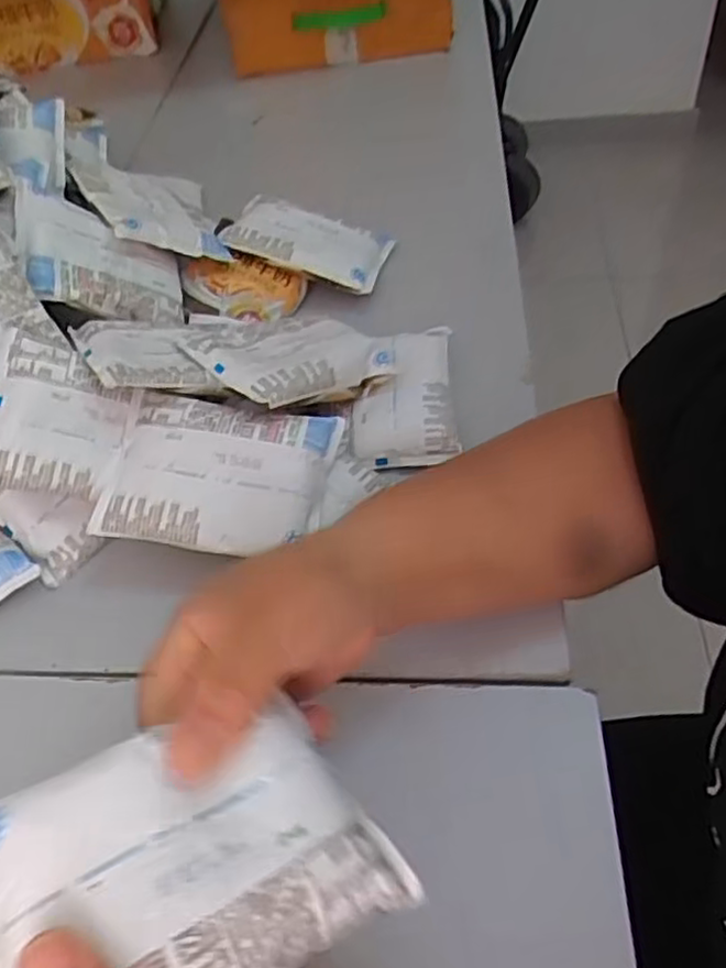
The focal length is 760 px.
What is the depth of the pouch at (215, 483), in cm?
44.5
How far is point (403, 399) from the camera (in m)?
0.502
